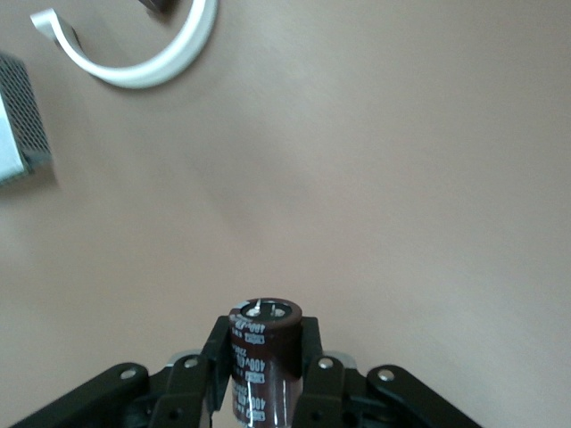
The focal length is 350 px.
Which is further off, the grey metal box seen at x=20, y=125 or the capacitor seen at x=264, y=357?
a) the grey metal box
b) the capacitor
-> a
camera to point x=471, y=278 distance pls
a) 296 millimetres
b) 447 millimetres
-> a
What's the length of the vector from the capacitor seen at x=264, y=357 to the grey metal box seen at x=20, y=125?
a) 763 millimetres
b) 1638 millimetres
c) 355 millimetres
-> c
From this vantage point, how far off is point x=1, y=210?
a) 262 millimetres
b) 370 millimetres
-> b
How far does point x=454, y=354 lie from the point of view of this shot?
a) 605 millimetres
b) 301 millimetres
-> b
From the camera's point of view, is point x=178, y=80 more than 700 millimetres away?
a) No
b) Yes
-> a
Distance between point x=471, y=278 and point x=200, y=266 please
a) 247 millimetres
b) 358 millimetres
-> a
